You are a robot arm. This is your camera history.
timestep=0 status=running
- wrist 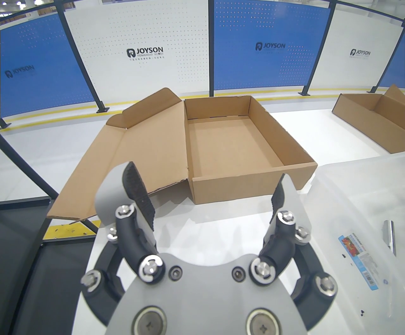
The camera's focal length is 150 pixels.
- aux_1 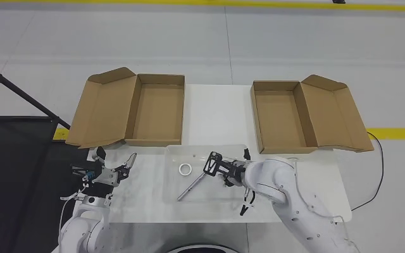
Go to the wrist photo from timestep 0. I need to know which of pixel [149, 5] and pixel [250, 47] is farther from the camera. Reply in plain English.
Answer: Pixel [250, 47], it's more distant.
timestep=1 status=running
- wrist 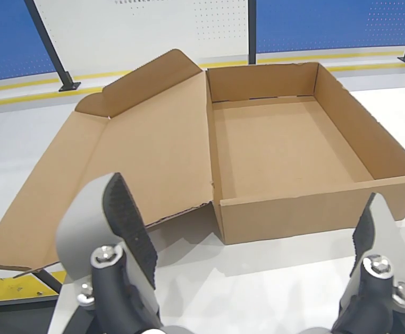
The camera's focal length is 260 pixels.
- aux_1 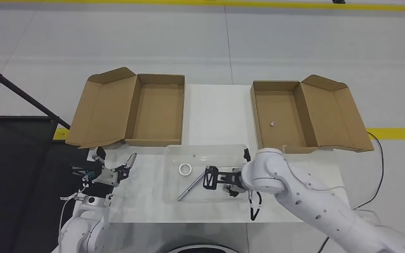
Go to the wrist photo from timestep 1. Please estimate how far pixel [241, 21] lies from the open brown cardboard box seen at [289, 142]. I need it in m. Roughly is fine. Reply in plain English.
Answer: Best guess: 1.57m.
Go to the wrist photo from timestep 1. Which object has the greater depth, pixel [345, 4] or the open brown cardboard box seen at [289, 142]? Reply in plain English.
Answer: Pixel [345, 4], I'd say.
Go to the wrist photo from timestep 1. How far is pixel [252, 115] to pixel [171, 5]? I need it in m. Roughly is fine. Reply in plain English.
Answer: About 1.45m.
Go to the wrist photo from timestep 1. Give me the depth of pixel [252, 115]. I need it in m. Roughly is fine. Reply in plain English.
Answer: 0.46m or so.
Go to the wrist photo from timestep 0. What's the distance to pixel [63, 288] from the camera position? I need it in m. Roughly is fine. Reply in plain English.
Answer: It's 0.55m away.
